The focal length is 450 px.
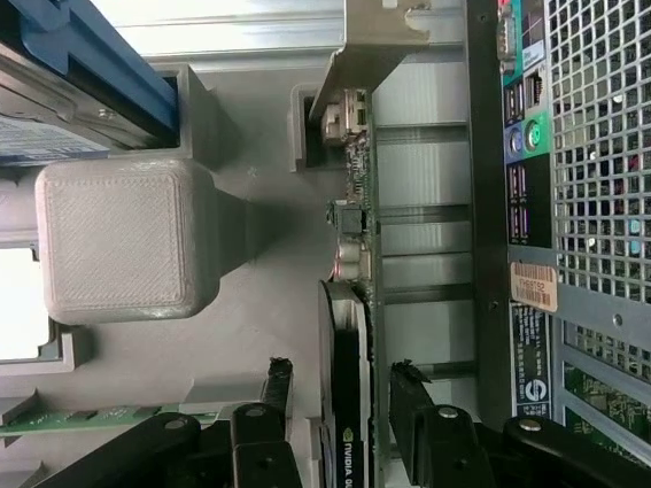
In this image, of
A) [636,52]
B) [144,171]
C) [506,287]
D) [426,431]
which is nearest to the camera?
[144,171]

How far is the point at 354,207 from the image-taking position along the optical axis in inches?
5.90

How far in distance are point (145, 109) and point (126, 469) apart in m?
0.108

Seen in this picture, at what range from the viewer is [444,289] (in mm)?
228

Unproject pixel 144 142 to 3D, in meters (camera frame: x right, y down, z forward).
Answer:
(-0.069, -0.038, 0.169)

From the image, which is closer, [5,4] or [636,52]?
[5,4]

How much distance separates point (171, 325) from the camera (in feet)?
0.711

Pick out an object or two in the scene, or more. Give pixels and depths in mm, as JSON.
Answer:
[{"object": "bent silver bracket", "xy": [369, 38], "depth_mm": 96}]

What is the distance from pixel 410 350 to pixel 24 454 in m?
0.194

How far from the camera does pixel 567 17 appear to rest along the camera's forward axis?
154mm

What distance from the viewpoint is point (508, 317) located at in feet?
0.691

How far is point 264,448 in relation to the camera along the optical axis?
0.089 meters

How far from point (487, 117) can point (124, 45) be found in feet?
0.501

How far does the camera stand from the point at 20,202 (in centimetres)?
20.8

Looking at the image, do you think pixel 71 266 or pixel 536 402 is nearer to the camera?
pixel 71 266

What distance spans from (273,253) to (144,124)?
3.52 inches

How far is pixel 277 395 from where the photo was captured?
0.122 meters

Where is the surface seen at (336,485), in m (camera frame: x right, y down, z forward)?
(0.004, 0.079, 0.148)
